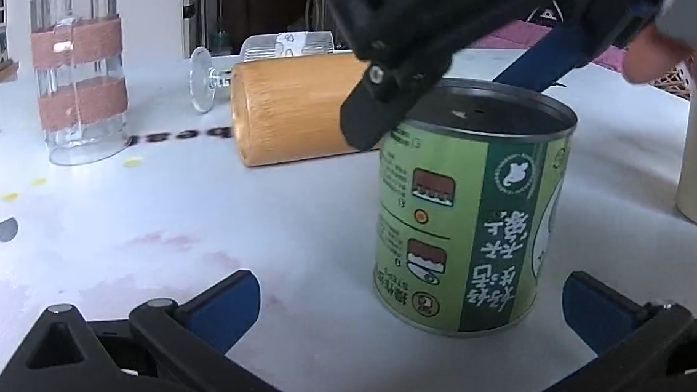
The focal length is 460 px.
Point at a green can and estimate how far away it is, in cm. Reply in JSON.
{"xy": [467, 211], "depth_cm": 14.3}
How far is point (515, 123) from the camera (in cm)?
14.9
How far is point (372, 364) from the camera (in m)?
0.151
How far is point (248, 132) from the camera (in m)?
0.260
